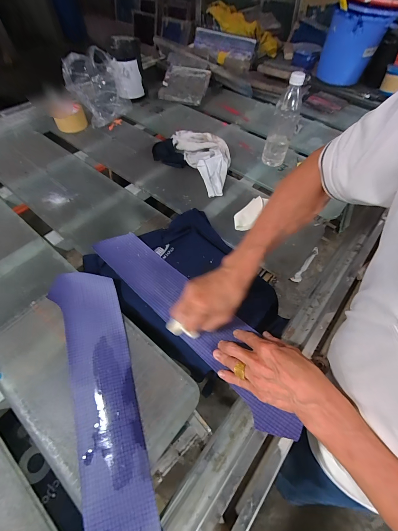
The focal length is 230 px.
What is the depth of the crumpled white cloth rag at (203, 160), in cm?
65.7
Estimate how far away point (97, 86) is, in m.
0.693
